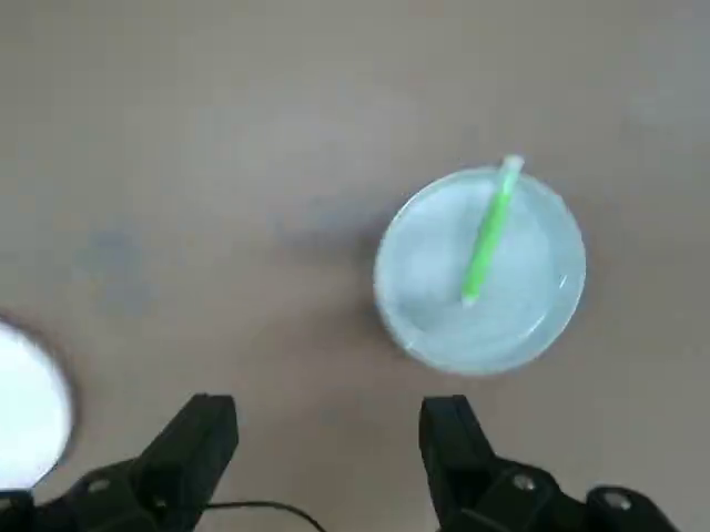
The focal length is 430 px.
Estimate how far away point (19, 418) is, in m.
0.418
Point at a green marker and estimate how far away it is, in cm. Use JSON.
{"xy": [494, 218], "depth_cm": 37.0}
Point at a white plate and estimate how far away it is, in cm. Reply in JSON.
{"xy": [530, 293], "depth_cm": 39.3}
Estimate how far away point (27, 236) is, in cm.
39.2
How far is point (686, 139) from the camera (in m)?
0.375
